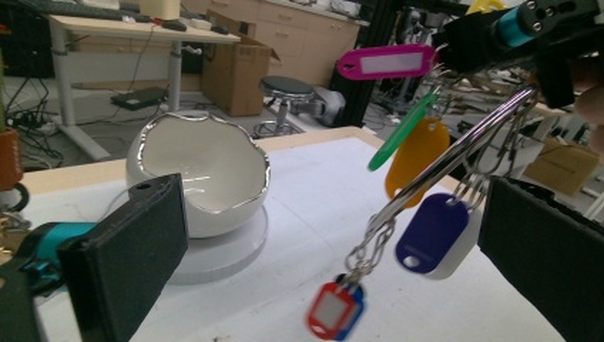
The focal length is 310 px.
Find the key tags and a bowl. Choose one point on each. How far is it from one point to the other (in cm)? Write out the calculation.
Key tags: pixel (388, 63), depth: about 15.5 cm
Bowl: pixel (207, 174), depth: about 36.1 cm
Gap across the image: about 16.5 cm
Depth gap = 36.1 - 15.5 = 20.6 cm
Straight-line distance = sqrt(gap across the image^2 + depth gap^2) = sqrt(16.5^2 + 20.6^2) = 26.4 cm
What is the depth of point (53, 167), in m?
1.351
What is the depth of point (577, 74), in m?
0.174
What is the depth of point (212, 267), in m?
0.284
